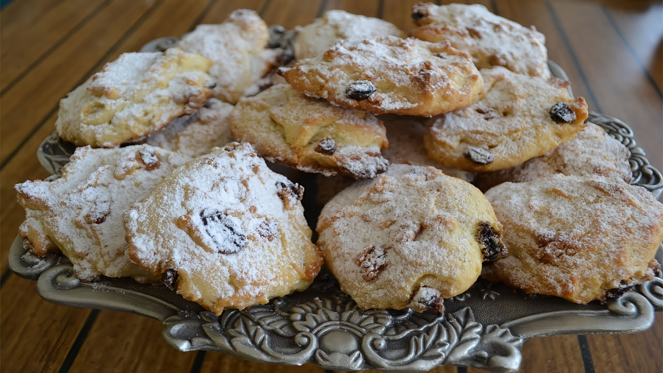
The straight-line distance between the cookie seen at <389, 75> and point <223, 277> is 4 inches.
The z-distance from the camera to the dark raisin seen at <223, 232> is 6 inches.
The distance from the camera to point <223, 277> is 6 inches.
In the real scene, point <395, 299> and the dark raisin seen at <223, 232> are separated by 2 inches, point to point.
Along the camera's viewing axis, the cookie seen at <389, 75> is 7 inches out.
